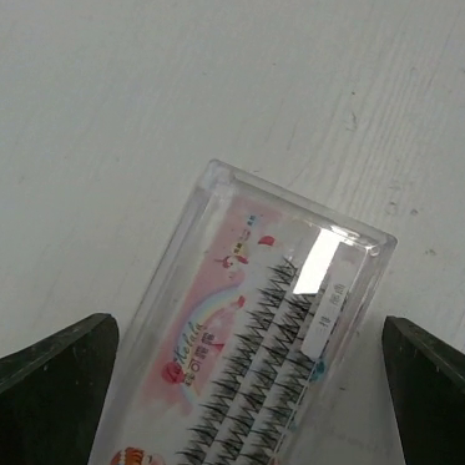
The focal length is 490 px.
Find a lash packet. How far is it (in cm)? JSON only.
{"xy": [256, 301], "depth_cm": 15.9}
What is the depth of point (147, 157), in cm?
16.9
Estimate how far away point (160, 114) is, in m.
0.170
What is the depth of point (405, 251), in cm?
15.7
